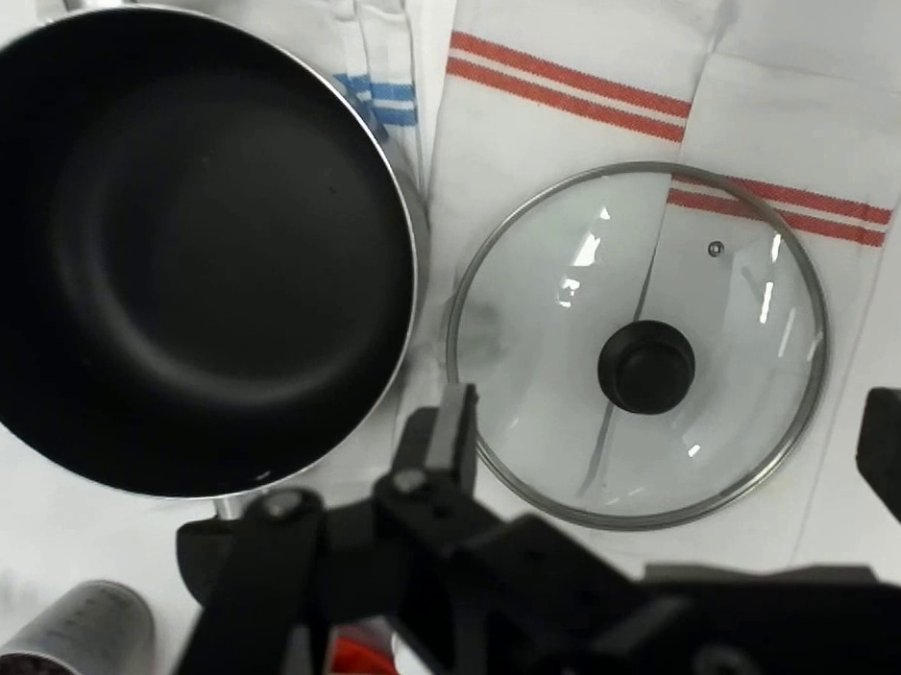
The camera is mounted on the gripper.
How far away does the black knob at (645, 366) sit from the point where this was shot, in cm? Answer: Around 42.8 cm.
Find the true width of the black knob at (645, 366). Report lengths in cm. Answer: About 5.9 cm, judging by the image.
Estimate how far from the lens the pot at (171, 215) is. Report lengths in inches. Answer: About 17.5 in.
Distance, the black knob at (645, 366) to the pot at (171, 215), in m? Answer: About 0.311 m, straight-line.
